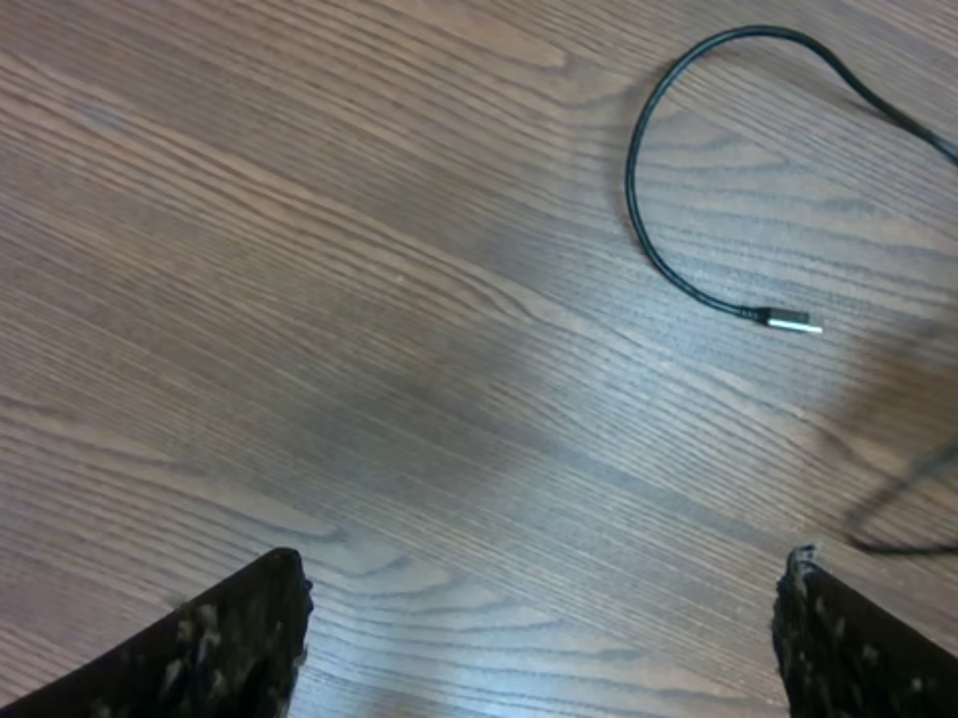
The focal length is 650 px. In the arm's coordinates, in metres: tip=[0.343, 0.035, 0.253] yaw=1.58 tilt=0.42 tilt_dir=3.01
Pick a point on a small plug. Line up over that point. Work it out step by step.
Small plug: at (801, 326)
Going straight down, the gripper lands at: (518, 401)
Error right in the picture ≈ 0.155 m
Error up in the picture ≈ 0.044 m
Picture right, in the arm's axes = (cos(yaw), sin(yaw)) = (cos(1.58), sin(1.58)) = (-0.009, 1.000)
Picture up, in the arm's axes = (-sin(yaw), cos(yaw)) = (-1.000, -0.009)
Move = error right × picture right + error up × picture up = 0.155 × (-0.009, 1.000) + 0.044 × (-1.000, -0.009) = (-0.045, 0.155) m
Goal = tip + move = (0.343, 0.035) + (-0.045, 0.155) = (0.298, 0.190) m
Distance to move = √((-0.045)² + 0.155²) = 0.161 m
Lined up to begin with (within 0.02 m)? 0.161 ≥ 0.02, so no
